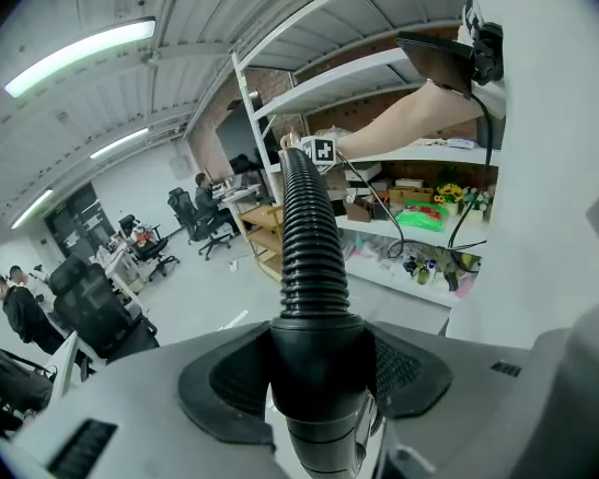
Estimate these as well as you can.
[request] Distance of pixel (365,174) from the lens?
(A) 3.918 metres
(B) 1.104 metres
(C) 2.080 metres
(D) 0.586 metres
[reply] (B)
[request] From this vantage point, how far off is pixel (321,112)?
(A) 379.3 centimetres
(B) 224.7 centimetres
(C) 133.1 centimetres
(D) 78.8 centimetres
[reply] (C)
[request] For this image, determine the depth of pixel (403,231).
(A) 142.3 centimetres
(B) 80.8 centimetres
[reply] (B)
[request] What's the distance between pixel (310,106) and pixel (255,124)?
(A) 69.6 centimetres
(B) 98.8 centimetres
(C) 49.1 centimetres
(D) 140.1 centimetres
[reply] (C)
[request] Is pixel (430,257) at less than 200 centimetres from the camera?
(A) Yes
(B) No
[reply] (A)
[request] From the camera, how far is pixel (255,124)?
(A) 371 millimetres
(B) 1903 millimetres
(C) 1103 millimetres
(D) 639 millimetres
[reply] (C)
